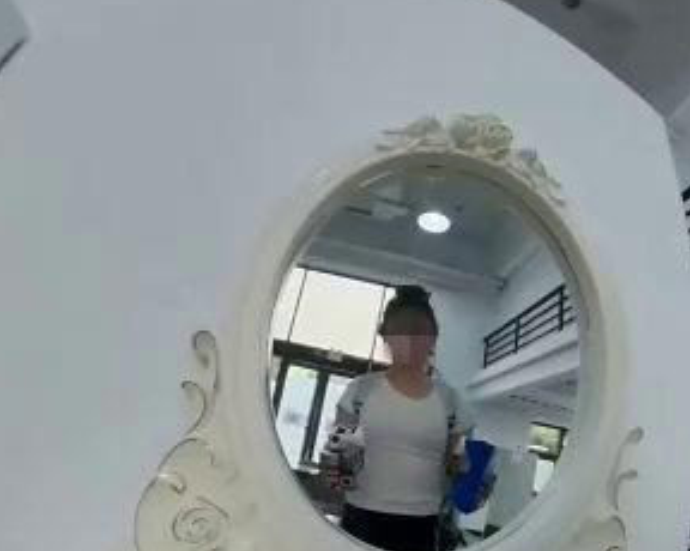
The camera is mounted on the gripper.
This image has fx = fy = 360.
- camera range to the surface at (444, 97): 626 mm
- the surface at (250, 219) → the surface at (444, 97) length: 402 mm
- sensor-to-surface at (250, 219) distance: 486 mm
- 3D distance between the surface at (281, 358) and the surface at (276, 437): 99 mm
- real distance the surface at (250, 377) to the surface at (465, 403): 284 mm
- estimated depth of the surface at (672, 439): 408 mm
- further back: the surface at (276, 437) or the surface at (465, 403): The surface at (465, 403)
